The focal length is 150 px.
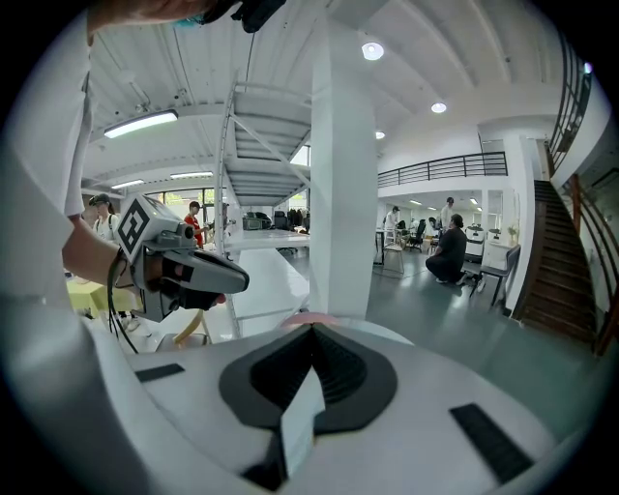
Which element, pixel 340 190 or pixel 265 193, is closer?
pixel 340 190

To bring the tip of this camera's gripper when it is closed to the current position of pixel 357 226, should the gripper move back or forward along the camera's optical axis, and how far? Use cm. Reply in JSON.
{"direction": "forward", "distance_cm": 50.0}

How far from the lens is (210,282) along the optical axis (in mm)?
145

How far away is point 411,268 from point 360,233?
2780 millimetres

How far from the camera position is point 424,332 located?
3.199 ft

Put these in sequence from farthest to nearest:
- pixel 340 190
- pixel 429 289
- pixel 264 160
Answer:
pixel 429 289 > pixel 264 160 > pixel 340 190

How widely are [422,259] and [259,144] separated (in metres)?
4.158

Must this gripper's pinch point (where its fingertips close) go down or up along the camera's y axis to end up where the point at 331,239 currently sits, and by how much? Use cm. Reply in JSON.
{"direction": "up", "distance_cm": 9.6}

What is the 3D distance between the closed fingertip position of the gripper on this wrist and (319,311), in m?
0.658

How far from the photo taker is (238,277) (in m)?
0.158

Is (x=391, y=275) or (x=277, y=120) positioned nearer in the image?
(x=277, y=120)

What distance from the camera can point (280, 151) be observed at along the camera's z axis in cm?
125.6

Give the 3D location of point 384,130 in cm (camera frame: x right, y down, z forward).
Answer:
(234.2, -390.1, 364.4)

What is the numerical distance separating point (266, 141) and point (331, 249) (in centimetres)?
61.9

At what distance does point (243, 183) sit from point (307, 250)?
2.983 metres

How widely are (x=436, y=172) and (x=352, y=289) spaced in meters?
5.814

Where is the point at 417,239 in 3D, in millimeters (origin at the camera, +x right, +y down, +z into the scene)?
(3403, -355, 4122)

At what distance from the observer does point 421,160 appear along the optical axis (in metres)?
3.894

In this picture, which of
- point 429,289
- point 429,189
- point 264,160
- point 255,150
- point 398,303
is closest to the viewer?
point 264,160

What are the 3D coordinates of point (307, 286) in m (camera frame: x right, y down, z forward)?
(-0.041, 0.300, 1.176)

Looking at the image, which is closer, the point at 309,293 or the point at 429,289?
the point at 309,293

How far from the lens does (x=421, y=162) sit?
3.913 m

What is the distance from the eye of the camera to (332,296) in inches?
24.59

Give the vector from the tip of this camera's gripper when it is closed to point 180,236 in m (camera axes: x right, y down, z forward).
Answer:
(-0.173, -0.072, 0.053)

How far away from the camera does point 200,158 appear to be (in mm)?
2706

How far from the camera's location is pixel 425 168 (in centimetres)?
404.5

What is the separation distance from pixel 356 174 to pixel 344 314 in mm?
650
